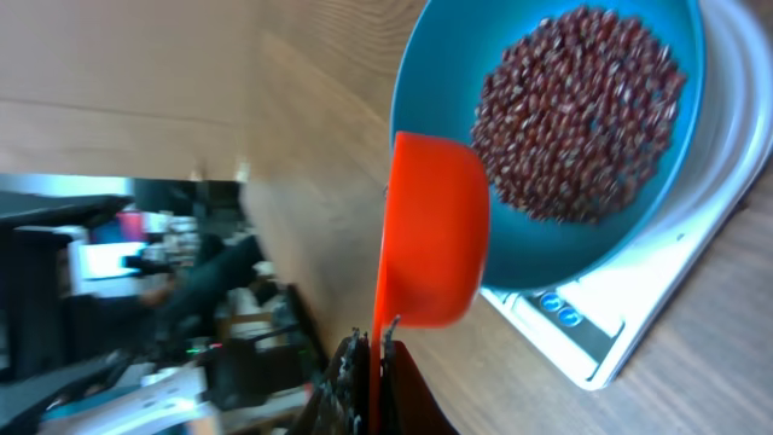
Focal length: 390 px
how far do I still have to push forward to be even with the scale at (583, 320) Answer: About 11.6 cm.
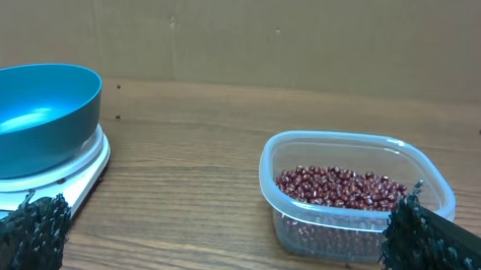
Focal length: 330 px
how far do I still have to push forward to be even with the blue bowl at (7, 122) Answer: About 27.2 cm.
